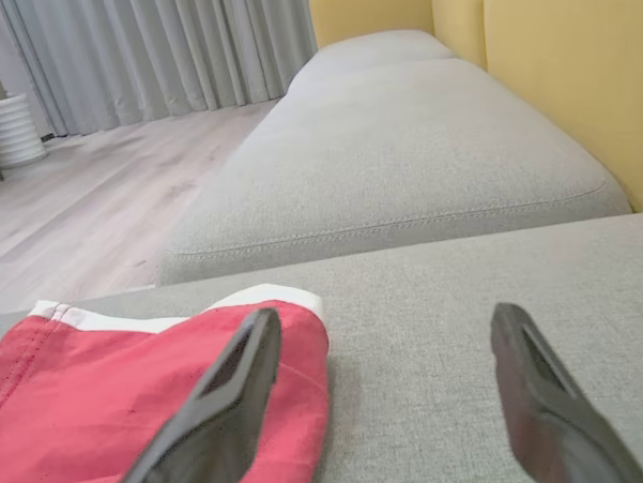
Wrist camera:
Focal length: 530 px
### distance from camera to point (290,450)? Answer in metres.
Somewhere near 0.203 m.

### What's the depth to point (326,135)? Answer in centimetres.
Approximately 81.9 cm.

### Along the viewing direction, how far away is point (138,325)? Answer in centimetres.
Looks like 28.2 cm.

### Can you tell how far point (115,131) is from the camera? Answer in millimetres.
3635 mm from the camera.

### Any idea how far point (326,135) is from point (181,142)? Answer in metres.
About 2.238 m, straight-line.

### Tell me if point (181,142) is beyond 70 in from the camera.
Yes.

